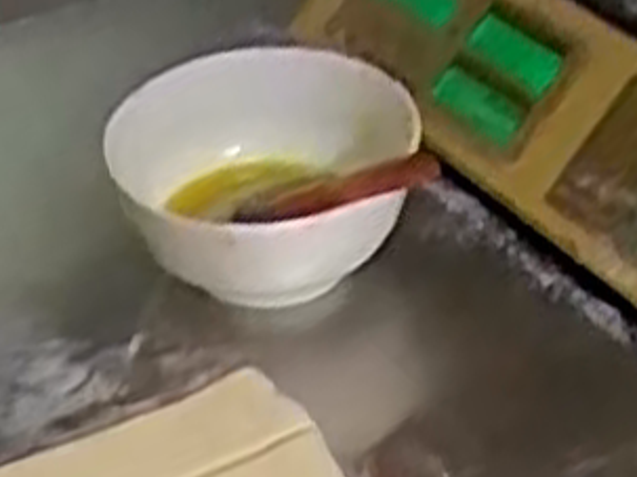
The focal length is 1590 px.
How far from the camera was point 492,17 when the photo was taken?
92.8 centimetres

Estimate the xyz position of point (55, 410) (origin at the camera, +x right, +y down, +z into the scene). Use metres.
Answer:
(-0.124, 0.082, 0.746)

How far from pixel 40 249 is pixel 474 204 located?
23.5cm

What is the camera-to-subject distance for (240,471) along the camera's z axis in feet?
2.290

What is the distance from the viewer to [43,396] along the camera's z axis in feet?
2.492

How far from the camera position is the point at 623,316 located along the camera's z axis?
0.810 meters

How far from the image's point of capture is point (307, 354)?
81.2cm

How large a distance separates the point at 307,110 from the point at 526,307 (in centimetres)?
15.4

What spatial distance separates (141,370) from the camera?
768mm

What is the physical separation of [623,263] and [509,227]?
86mm

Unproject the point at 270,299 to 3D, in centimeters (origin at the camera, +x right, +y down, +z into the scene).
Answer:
(-2.4, 3.0, 79.2)

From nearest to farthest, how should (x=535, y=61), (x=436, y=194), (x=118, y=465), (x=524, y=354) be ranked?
1. (x=118, y=465)
2. (x=524, y=354)
3. (x=436, y=194)
4. (x=535, y=61)

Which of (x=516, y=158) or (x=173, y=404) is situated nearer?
(x=173, y=404)

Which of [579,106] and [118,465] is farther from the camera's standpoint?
[579,106]

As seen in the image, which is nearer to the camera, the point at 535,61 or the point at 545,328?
the point at 545,328

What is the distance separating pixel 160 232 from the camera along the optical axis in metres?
0.756

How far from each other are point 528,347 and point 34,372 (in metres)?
0.239

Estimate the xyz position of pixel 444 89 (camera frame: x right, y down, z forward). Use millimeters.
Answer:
(72, -86, 929)

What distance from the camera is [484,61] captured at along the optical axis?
3.093 feet

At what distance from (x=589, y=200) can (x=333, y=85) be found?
0.144m

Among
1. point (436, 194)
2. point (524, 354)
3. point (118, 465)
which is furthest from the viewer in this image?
point (436, 194)

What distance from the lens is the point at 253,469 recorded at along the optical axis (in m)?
0.699

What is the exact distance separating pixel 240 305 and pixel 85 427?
0.350 feet
